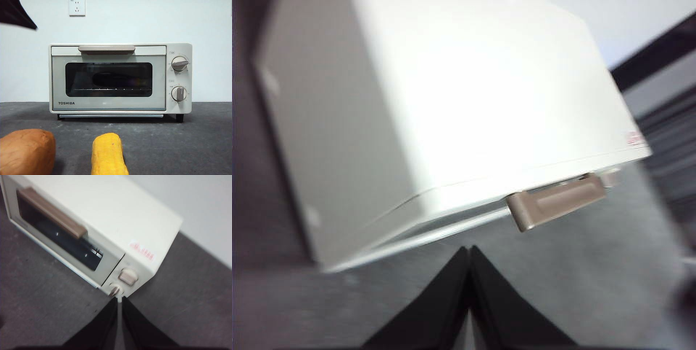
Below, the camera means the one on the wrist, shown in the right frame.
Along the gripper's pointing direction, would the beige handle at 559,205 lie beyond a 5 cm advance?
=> Yes.
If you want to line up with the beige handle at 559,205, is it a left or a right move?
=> The answer is right.
